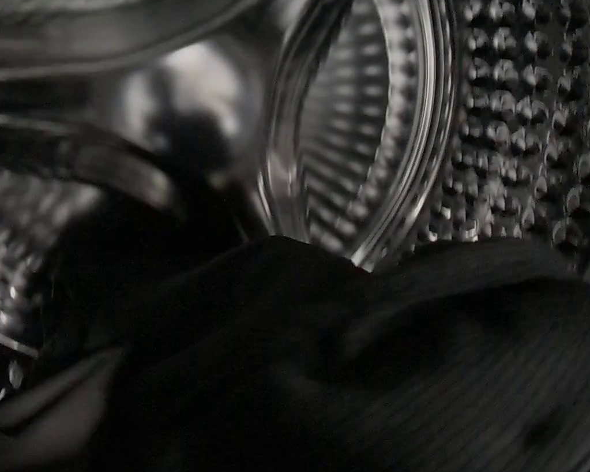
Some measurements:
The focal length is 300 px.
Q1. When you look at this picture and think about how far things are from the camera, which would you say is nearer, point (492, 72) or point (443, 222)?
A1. Point (492, 72) is in front.

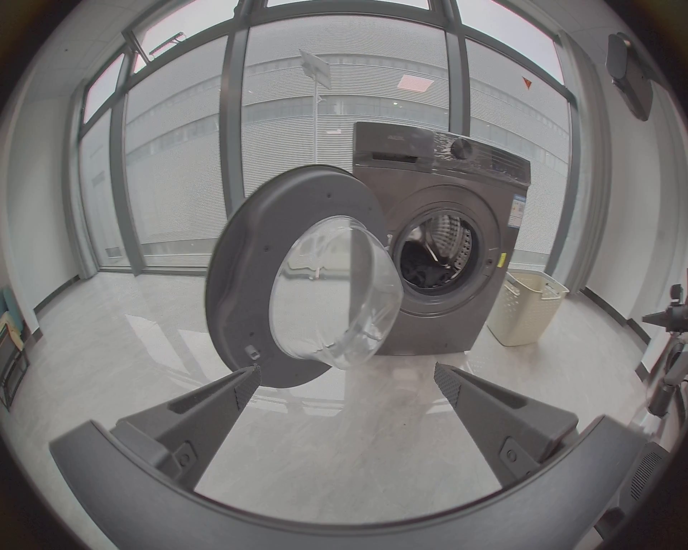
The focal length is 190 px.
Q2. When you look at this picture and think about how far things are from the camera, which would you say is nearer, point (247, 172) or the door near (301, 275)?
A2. The door near (301, 275) is in front.

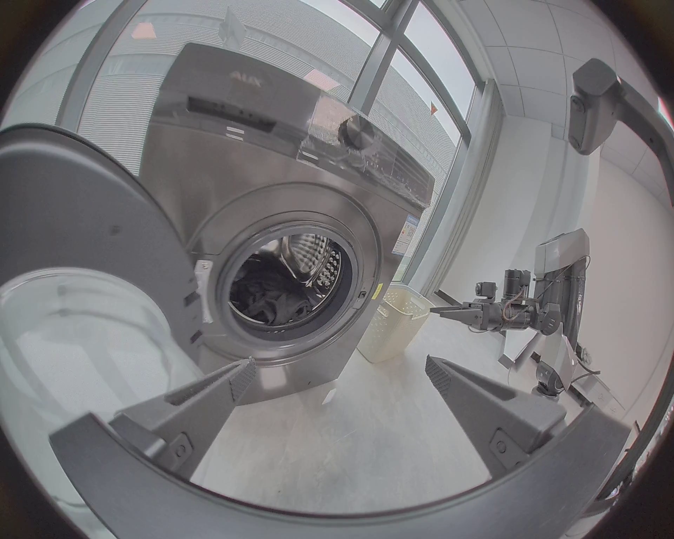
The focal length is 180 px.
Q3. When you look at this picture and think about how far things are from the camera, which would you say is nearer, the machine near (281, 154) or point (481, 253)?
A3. The machine near (281, 154) is in front.

